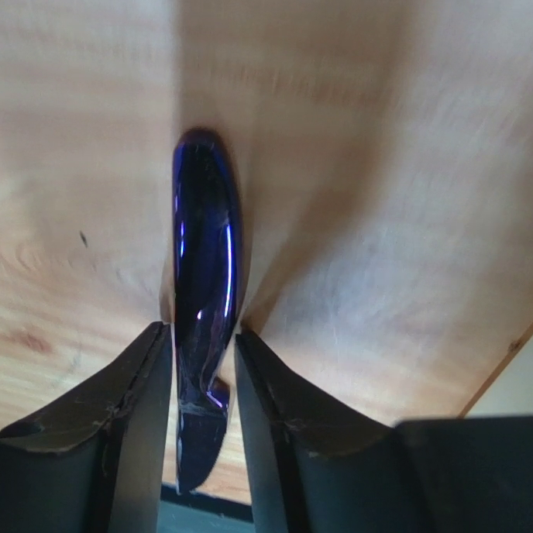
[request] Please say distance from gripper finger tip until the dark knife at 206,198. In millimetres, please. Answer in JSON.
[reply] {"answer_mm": 55}
